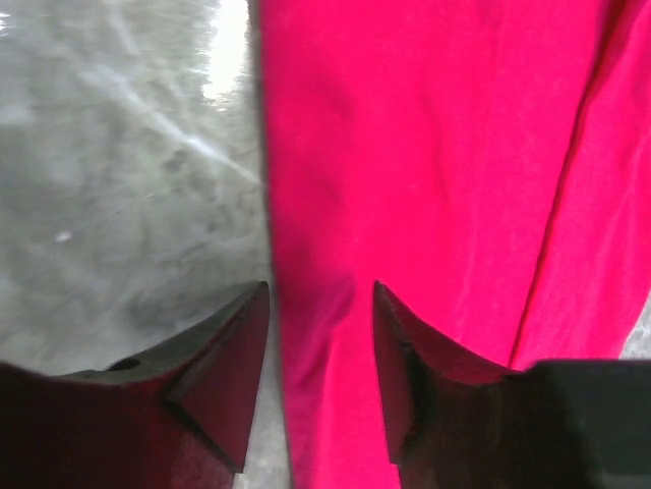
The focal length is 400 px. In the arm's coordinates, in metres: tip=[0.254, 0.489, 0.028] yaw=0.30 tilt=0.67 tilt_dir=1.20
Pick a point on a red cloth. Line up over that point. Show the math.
Red cloth: at (460, 145)
Where the gripper would land: (308, 280)
Gap right in the image ~ 0.069 m
Gap up in the image ~ 0.049 m
Image right, in the arm's axes = (cos(yaw), sin(yaw)) = (cos(0.30), sin(0.30)) = (0.955, 0.296)
Image up, in the arm's axes = (-sin(yaw), cos(yaw)) = (-0.296, 0.955)
Move = gap right * image right + gap up * image up = 0.069 * (0.955, 0.296) + 0.049 * (-0.296, 0.955) = (0.051, 0.067) m
Target = tip + move = (0.254, 0.489) + (0.051, 0.067) = (0.305, 0.556) m
Distance to move = sqrt(0.051**2 + 0.067**2) = 0.084 m
Lined up before moving (within 0.02 m)? 0.084 >= 0.02, so no
